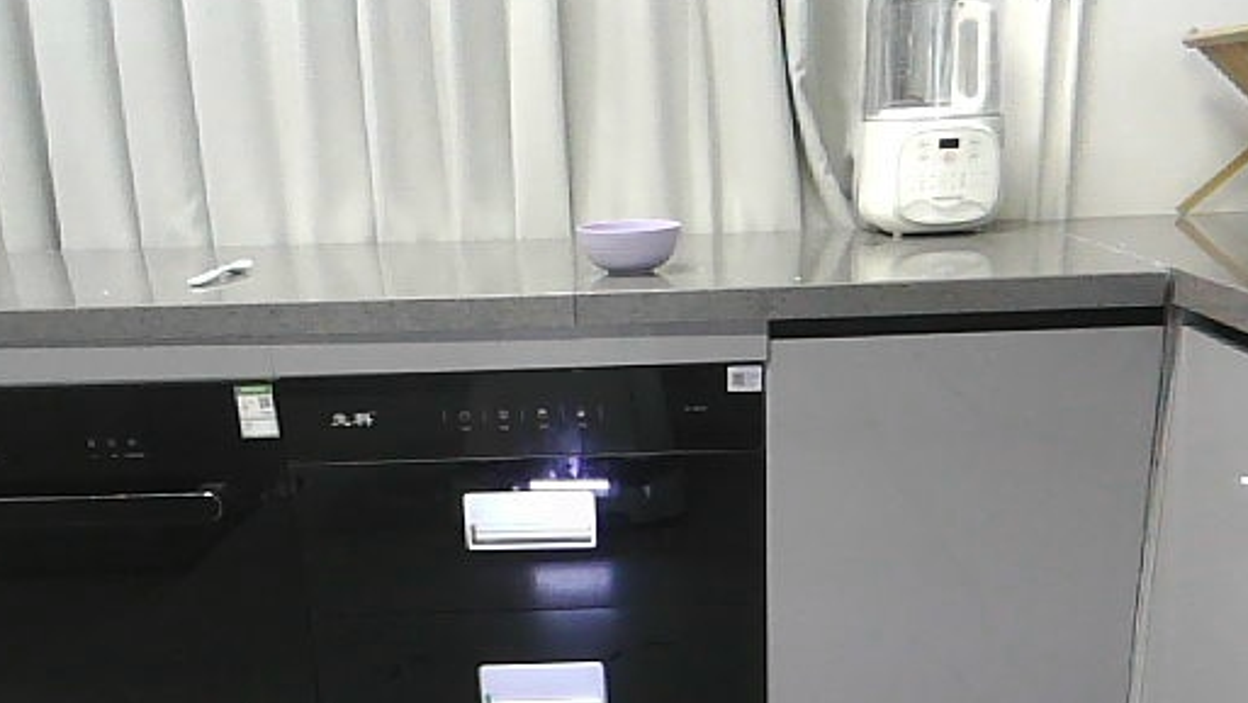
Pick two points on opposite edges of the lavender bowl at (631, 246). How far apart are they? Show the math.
True span ≈ 11.9 cm
Edge pixels: (582, 246), (675, 246)
Span in the image = 675 − 582 = 93 px
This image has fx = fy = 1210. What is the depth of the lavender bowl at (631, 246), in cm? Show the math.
Distance = focal length × true span ÷ span in the image = 1210 × 11.9 ÷ 93 = 154.8 cm
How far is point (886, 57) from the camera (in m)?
1.894
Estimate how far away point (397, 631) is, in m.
1.565
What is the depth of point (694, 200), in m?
1.902
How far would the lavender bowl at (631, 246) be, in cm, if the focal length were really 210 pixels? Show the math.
Distance = focal length × true span ÷ span in the image = 210 × 11.9 ÷ 93 = 26.9 cm
